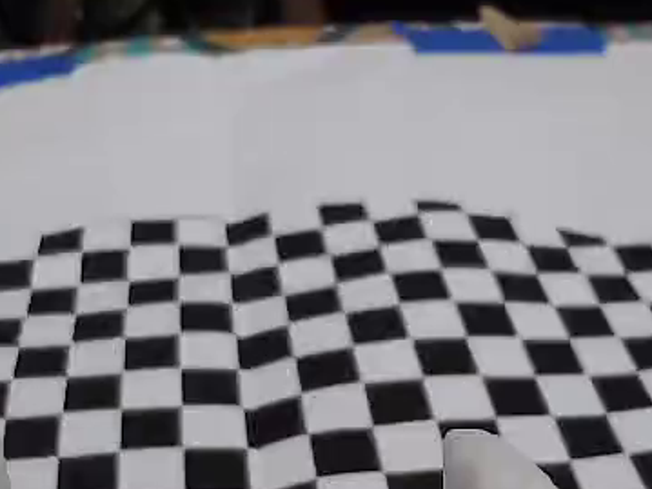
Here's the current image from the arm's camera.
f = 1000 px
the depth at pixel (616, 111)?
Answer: 532 millimeters
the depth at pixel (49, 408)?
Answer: 324 millimeters
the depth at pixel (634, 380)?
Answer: 337 millimeters
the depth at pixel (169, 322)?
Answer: 367 millimeters
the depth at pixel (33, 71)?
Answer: 593 millimeters
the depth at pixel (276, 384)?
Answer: 336 millimeters
